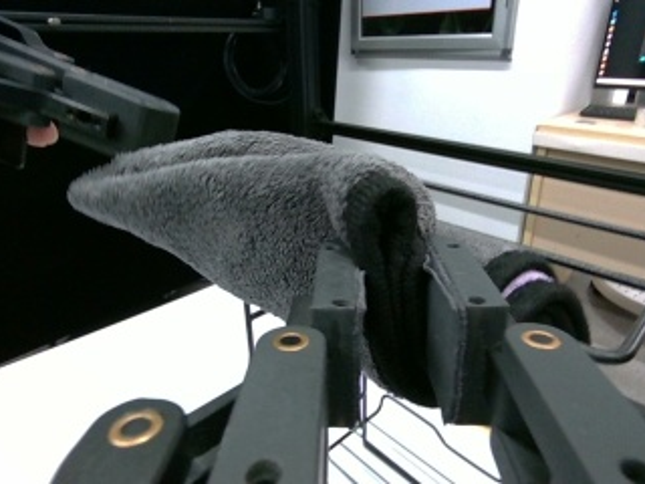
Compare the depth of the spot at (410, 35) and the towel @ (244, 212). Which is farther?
spot at (410, 35)
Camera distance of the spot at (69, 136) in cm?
16.9
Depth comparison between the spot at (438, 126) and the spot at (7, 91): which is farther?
spot at (438, 126)
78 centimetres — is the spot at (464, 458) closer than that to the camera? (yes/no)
Yes
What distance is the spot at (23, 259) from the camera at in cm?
134.5
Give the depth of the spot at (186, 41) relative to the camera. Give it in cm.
135.3
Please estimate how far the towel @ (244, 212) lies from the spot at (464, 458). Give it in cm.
37.8
